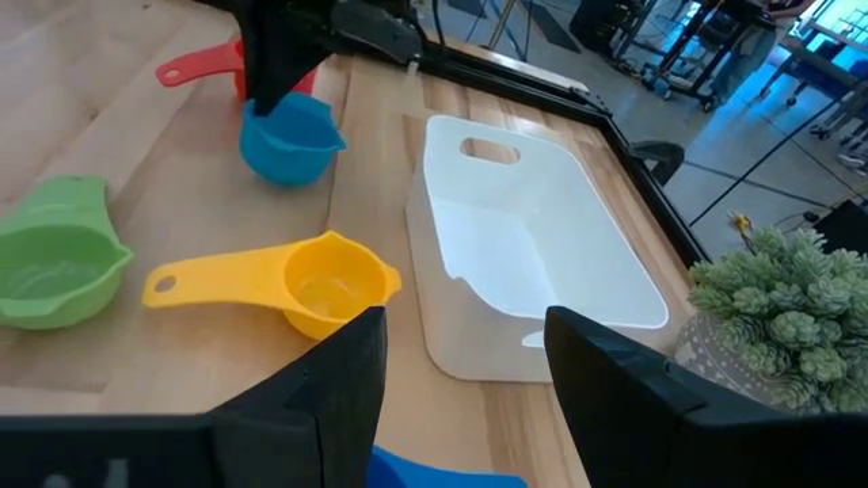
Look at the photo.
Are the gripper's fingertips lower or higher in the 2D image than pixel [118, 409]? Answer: higher
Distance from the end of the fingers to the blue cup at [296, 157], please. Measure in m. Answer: about 0.256 metres
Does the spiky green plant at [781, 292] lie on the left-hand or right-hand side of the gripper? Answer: right
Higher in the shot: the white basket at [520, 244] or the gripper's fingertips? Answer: the white basket at [520, 244]
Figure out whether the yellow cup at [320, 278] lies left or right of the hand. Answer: left
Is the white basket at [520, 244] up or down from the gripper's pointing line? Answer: down
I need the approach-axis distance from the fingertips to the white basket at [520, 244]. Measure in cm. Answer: about 29.3 centimetres
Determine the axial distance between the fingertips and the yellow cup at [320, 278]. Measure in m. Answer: about 0.171 metres
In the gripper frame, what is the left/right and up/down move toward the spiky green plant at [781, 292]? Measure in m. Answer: right by 0.220 metres, then down by 0.072 metres
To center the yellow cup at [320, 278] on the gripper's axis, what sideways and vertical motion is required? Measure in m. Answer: left by 0.084 metres, then down by 0.066 metres
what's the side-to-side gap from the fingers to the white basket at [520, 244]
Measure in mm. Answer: right by 73 millimetres
